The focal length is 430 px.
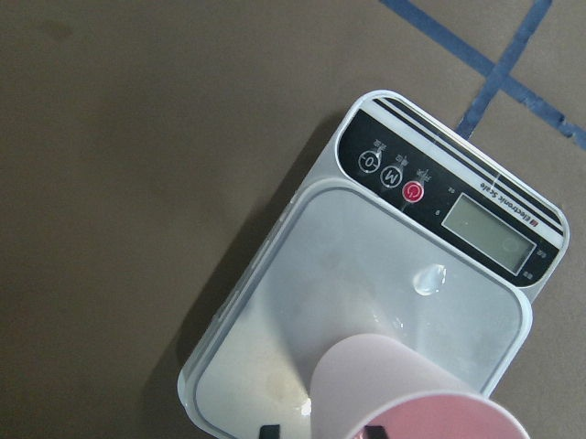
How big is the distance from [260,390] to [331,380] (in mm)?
48

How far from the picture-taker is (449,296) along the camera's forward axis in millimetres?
224

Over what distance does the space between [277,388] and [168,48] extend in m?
0.192

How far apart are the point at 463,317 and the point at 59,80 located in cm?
25.1

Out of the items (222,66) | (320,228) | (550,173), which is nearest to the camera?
(320,228)

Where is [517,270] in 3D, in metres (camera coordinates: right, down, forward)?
(0.127, 0.027, 0.241)

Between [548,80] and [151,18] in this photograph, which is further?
[548,80]

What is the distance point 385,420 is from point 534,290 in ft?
0.375

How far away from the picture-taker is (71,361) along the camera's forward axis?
0.243 meters

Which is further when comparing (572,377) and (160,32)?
(572,377)

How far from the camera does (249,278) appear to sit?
0.215 m

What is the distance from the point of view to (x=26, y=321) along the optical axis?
0.239 metres

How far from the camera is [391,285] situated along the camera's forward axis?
22.2cm

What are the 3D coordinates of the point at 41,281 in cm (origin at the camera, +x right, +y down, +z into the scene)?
(-14.1, 3.3, 23.8)

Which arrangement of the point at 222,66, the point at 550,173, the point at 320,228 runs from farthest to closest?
1. the point at 550,173
2. the point at 222,66
3. the point at 320,228

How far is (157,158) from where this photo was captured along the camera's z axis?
23.7 cm

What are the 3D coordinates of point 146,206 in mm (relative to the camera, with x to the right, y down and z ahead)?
(-83, -9, 239)

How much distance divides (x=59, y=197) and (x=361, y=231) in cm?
16.6

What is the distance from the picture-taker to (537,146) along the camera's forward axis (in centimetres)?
25.7

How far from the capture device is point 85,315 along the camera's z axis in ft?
0.793

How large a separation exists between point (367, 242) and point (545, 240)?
0.107 metres

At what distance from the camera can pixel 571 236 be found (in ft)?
0.865

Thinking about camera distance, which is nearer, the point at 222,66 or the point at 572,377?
the point at 222,66
